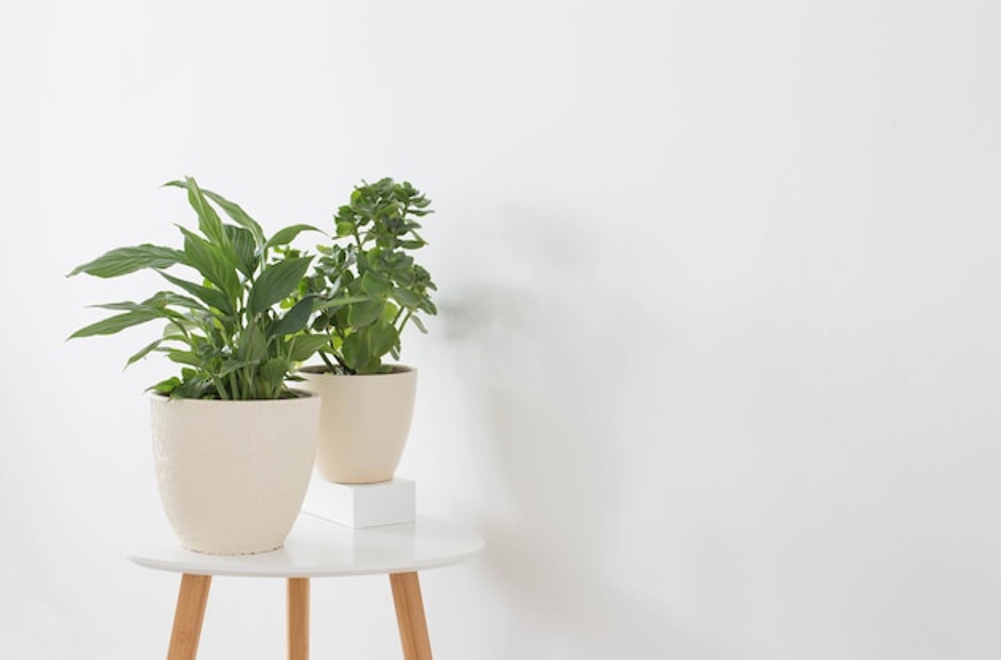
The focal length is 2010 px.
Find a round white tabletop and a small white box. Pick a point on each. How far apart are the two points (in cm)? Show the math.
Round white tabletop: pixel (325, 552), depth ≈ 222.4 cm
Small white box: pixel (363, 502), depth ≈ 235.8 cm
Difference across the image ≈ 5.5 cm
Depth difference = 235.8 - 222.4 = 13.4 cm
Distance = sqrt(difference across the image^2 + depth difference^2) = sqrt(5.5^2 + 13.4^2) = 14.5 cm
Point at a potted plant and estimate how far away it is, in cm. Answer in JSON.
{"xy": [224, 376], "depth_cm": 222.1}
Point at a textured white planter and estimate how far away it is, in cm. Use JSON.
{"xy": [234, 469], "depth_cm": 217.0}
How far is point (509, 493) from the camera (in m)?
2.445
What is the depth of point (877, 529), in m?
2.029
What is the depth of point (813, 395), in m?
2.085
